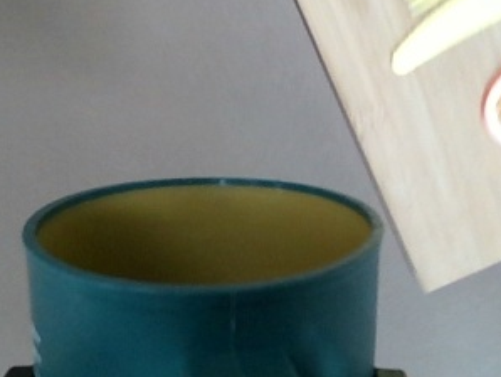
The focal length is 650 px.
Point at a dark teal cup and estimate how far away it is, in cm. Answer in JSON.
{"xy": [205, 305], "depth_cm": 10.6}
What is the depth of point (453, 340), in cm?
48.1
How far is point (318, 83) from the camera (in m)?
0.362
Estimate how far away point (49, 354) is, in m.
0.120
